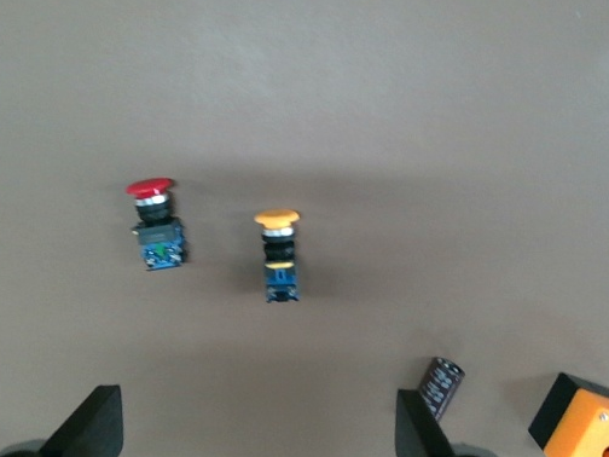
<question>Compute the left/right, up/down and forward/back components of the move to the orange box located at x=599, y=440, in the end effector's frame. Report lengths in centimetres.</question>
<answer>right by 29.4; down by 16.3; forward by 24.2</answer>
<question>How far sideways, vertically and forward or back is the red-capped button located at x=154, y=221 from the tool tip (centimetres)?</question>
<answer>left by 11.1; up by 3.8; forward by 25.8</answer>
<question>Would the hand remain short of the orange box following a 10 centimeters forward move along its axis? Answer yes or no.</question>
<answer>yes</answer>
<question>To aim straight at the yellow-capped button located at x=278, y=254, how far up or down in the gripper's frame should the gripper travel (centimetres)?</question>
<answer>up by 0.9</answer>
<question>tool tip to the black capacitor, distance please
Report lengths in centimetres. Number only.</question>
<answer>33.9</answer>
